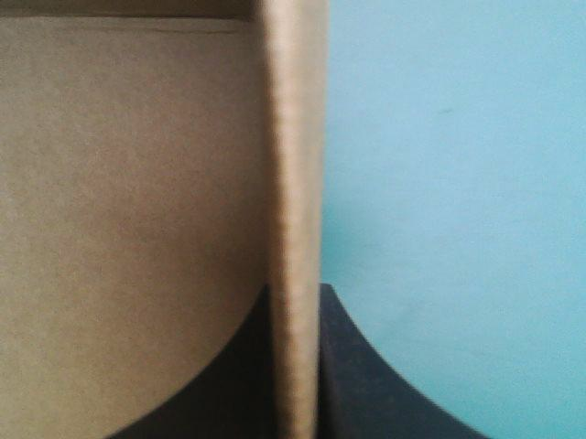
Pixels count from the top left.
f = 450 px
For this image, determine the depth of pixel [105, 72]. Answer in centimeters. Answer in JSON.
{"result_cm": 15.4}
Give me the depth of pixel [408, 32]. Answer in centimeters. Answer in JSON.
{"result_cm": 19.8}
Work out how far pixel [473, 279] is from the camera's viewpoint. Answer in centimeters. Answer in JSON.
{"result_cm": 21.1}
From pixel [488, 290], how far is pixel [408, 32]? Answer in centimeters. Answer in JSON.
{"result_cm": 12.3}
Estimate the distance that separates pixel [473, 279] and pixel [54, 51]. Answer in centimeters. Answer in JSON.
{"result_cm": 19.5}
